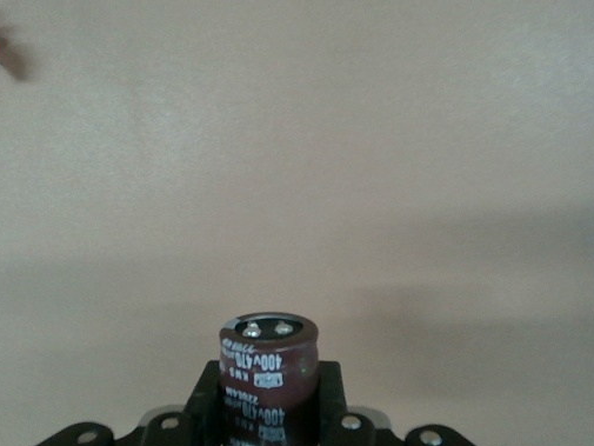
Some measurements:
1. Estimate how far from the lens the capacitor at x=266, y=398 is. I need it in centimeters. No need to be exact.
13 centimeters
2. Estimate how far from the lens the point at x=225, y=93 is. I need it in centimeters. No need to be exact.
25 centimeters
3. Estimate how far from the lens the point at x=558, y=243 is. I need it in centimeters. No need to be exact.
24 centimeters
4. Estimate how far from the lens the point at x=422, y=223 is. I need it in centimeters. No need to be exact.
25 centimeters
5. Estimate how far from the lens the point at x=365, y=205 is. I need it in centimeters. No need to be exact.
25 centimeters
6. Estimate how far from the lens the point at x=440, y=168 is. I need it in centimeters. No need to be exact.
24 centimeters
